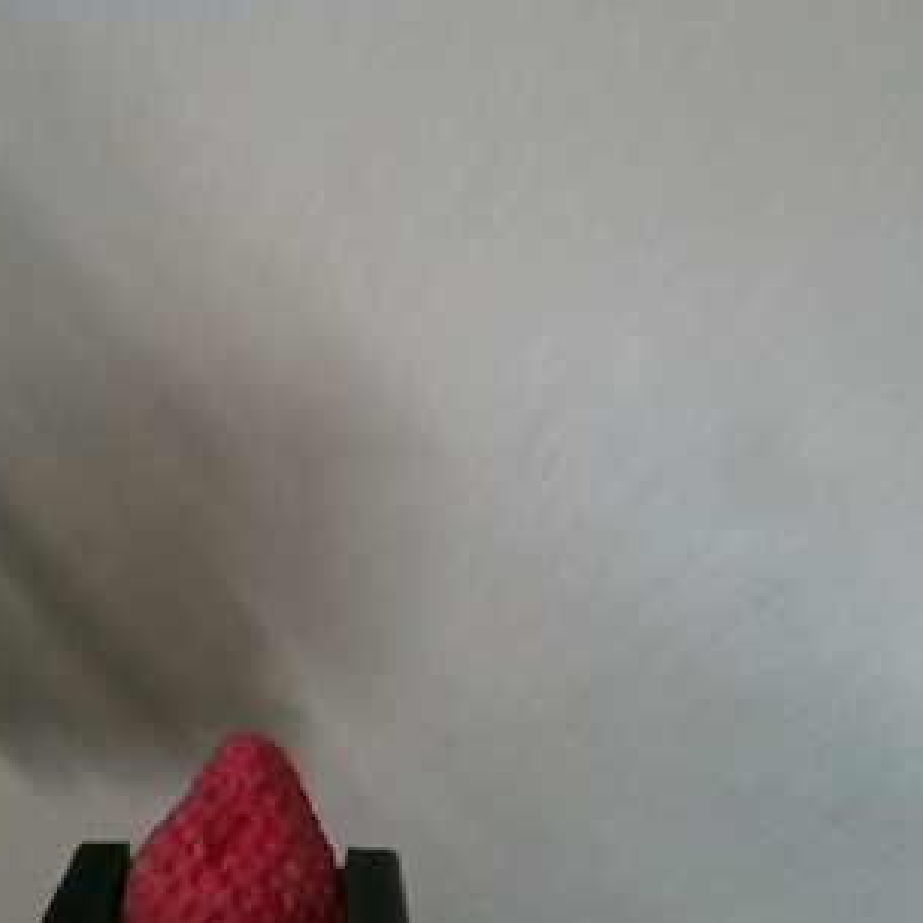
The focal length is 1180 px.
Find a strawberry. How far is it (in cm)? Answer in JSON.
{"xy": [234, 915], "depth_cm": 13.7}
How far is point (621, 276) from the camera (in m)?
0.158
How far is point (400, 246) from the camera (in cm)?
15.6
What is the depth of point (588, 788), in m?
0.184
